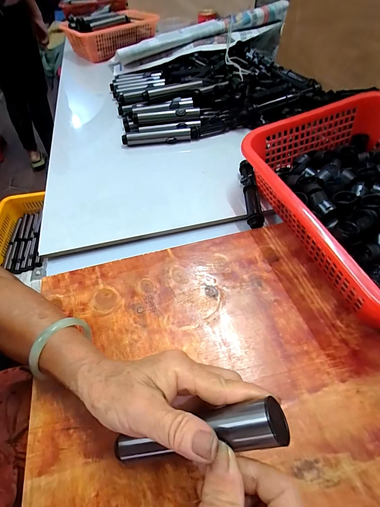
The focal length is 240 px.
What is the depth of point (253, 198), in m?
0.401
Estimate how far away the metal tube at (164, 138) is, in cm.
54.5
